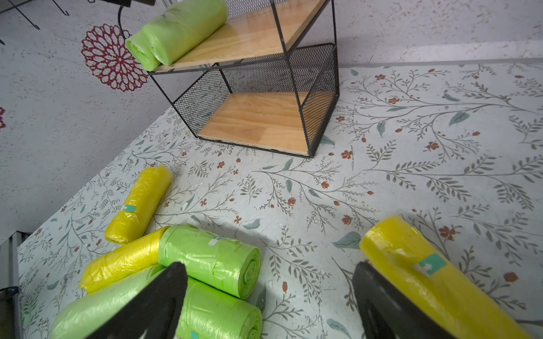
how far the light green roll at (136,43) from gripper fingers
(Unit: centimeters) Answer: 37.6 centimeters.
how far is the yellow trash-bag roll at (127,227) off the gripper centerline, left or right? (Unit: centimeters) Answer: Left: 23.3 centimeters.
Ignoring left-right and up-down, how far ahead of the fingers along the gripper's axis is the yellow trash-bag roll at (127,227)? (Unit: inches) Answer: 6.7 inches.
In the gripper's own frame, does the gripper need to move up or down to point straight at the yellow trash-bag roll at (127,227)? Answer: Down.
